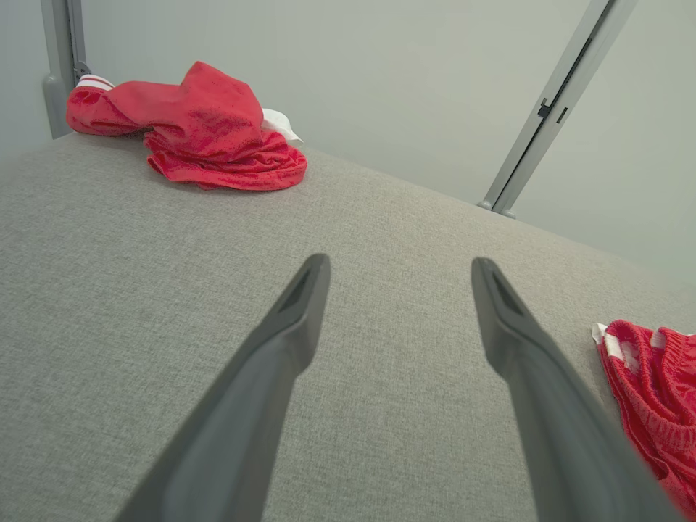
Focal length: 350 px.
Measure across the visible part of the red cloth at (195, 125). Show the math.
Actual size: about 24.8 cm
Opposite edges: (94, 76), (302, 178)
Apparent size = sqrt((302 - 94)^2 + (178 - 76)^2) = 232 px
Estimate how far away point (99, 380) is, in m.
0.182
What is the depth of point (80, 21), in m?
0.704
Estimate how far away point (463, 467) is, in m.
0.207
